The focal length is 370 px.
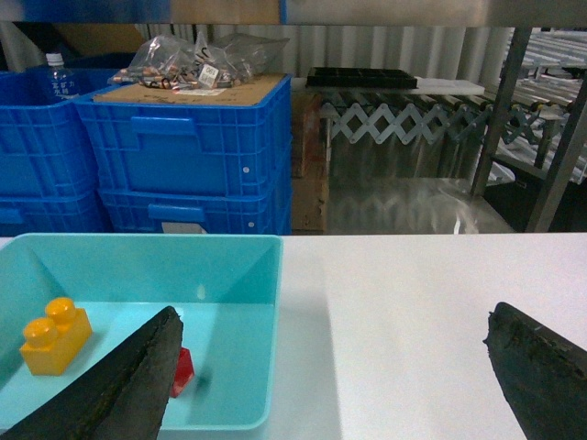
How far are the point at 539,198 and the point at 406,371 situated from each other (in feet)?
2.863

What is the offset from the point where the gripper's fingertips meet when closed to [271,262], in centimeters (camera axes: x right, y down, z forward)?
(-4.3, 1.8, 34.8)

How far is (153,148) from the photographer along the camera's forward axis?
62.6 centimetres

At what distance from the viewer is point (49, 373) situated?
0.376m

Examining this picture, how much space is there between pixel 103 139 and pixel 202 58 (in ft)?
0.944

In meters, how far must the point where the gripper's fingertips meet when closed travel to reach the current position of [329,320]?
0.372

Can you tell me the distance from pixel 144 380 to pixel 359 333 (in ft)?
1.294

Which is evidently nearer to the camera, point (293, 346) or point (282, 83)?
point (293, 346)

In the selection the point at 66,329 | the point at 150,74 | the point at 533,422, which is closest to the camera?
the point at 533,422

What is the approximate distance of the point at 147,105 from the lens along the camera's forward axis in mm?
592

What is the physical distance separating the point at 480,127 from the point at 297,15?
1.012 meters

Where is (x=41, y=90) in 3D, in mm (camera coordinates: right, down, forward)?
(-660, -359, 942)

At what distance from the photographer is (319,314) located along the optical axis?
46.8 centimetres

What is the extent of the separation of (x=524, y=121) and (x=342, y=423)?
1625mm

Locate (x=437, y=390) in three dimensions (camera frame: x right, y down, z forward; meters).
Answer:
(0.144, 0.167, 0.380)

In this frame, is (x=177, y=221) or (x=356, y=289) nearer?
(x=356, y=289)

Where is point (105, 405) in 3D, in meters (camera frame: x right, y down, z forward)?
(-0.034, 0.031, 0.065)

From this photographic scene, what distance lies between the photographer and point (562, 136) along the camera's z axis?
0.942m

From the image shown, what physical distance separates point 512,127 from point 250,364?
5.334 feet

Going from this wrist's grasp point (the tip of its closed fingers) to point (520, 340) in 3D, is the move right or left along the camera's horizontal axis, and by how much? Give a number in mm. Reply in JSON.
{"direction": "right", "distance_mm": 44}

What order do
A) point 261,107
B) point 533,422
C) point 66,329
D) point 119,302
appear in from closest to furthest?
point 533,422 < point 66,329 < point 119,302 < point 261,107

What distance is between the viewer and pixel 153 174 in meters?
0.653

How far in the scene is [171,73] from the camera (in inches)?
30.34

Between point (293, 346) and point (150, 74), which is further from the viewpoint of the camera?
point (150, 74)

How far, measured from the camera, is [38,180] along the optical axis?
631 millimetres

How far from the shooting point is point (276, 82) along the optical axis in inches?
33.03

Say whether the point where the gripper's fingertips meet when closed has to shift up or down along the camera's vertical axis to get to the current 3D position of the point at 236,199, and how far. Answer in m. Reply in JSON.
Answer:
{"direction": "up", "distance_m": 0.076}
